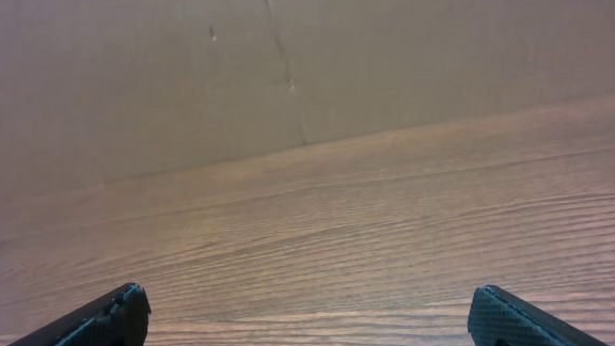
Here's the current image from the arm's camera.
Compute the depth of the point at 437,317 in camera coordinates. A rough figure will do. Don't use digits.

eleven inches

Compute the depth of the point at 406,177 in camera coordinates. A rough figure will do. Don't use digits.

nineteen inches

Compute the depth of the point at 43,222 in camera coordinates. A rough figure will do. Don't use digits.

twenty-five inches

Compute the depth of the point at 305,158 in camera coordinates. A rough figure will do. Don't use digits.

twenty-four inches

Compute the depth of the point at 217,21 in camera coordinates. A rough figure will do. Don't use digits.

twenty-two inches

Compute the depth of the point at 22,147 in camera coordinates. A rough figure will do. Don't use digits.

twenty-eight inches

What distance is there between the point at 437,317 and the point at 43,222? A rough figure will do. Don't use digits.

twenty-seven inches

